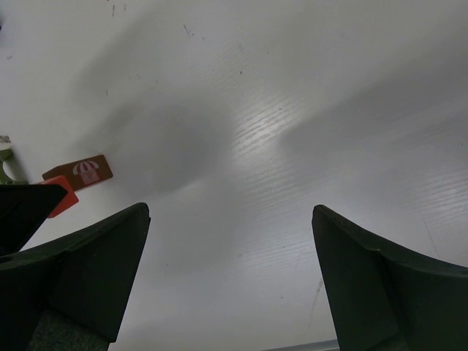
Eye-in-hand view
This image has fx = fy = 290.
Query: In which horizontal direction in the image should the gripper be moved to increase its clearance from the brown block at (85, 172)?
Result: right
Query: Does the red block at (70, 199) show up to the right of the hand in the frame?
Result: no
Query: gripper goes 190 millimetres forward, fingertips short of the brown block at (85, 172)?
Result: no
